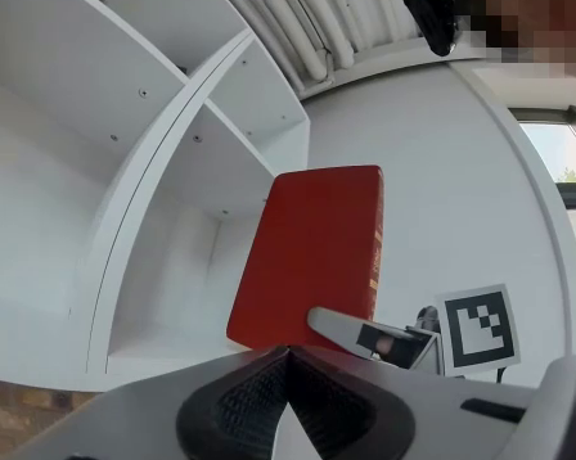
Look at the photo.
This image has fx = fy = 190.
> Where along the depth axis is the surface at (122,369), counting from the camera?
10.4 cm
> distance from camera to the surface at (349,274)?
19.2 cm
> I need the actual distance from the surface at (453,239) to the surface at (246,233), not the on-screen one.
62.3 cm
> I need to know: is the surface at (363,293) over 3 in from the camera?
yes
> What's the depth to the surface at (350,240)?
20.8 cm
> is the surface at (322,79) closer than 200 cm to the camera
yes
